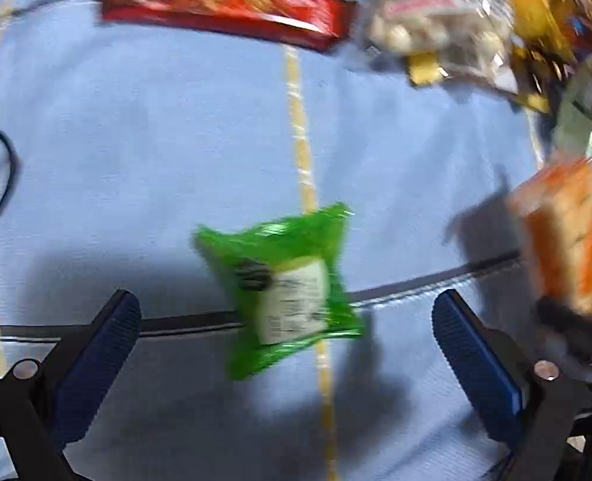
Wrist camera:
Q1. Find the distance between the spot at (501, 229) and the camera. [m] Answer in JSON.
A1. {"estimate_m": 0.178}

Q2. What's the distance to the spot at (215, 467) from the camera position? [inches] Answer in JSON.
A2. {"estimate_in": 5.4}

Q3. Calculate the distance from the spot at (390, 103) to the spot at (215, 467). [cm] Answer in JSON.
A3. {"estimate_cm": 18.9}

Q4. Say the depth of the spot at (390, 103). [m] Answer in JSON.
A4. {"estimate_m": 0.164}

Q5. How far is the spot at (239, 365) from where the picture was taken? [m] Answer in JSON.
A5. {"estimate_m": 0.138}

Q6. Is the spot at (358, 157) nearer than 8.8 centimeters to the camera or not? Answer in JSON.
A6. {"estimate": false}

